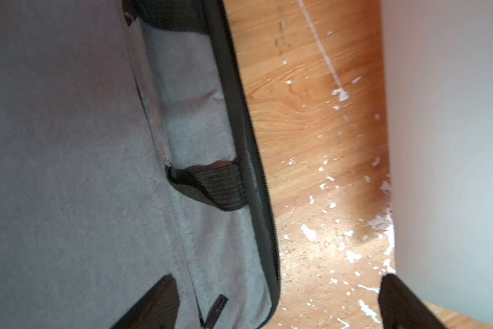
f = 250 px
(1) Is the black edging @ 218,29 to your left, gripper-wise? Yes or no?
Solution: yes
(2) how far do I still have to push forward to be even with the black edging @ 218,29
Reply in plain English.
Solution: Counting only the direction the gripper points, the black edging @ 218,29 is ahead of the jaw tips by 6.4 in.
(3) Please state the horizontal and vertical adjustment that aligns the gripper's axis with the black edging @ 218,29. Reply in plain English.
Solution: The in-plane displacement from the gripper axis to the black edging @ 218,29 amounts to 1.8 in left and 2.9 in up.
